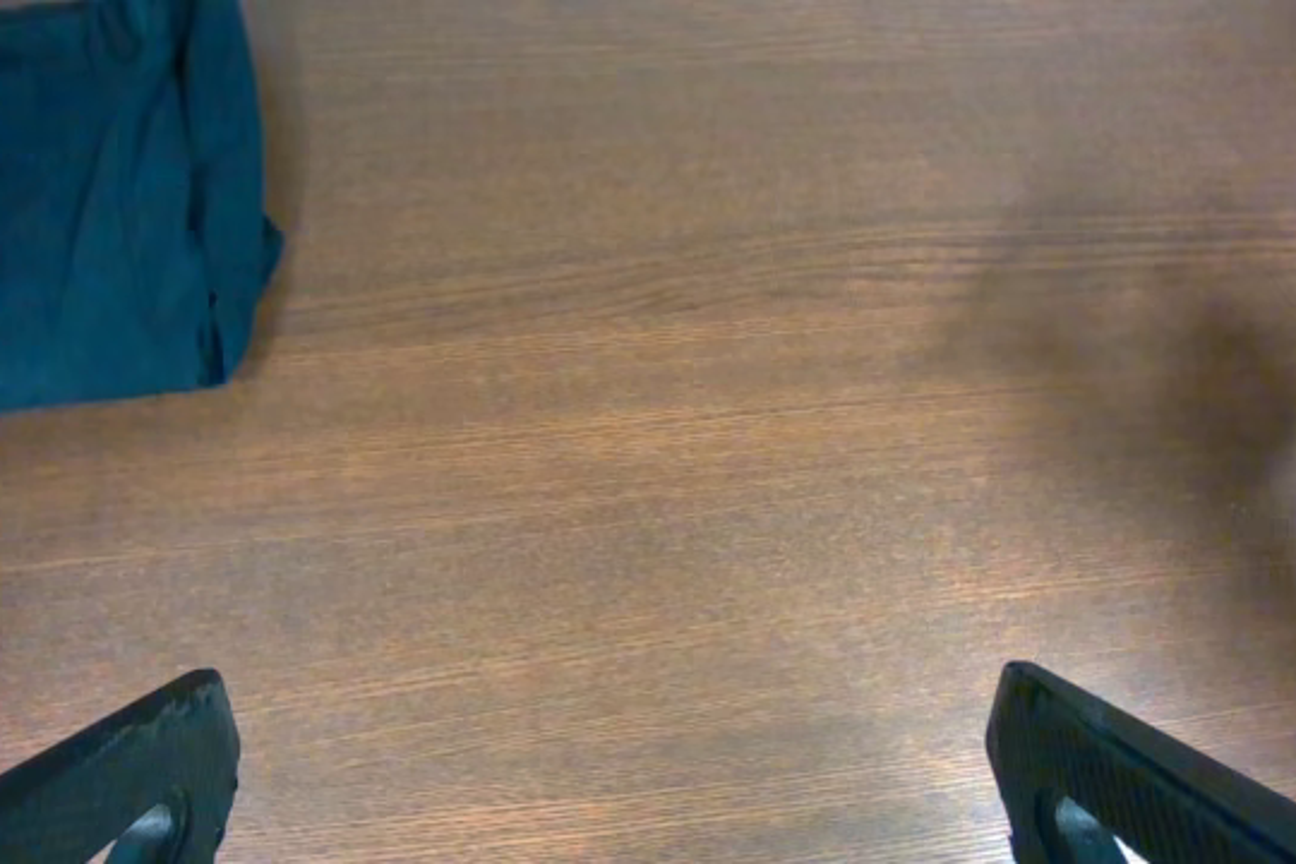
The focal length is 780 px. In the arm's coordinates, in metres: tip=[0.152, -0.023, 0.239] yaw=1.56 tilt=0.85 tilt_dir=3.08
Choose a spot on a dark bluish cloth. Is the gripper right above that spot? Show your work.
Dark bluish cloth: pixel (66, 241)
Going straight down, the gripper lands at: (582, 742)
Error right in the picture ≈ -0.246 m
Error up in the picture ≈ 0.213 m
Picture right, in the arm's axes = (cos(yaw), sin(yaw)) = (cos(1.56), sin(1.56)) = (0.011, 1.000)
Picture up, in the arm's axes = (-sin(yaw), cos(yaw)) = (-1.000, 0.011)
Move = error right × picture right + error up × picture up = -0.246 × (0.011, 1.000) + 0.213 × (-1.000, 0.011) = (-0.216, -0.244) m
Goal = tip + move = (0.152, -0.023) + (-0.216, -0.244) = (-0.064, -0.267) m
Length of the move = √((-0.216)² + (-0.244)²) = 0.326 m
Lined up (within 0.02 m)? 0.326 ≥ 0.02, so no
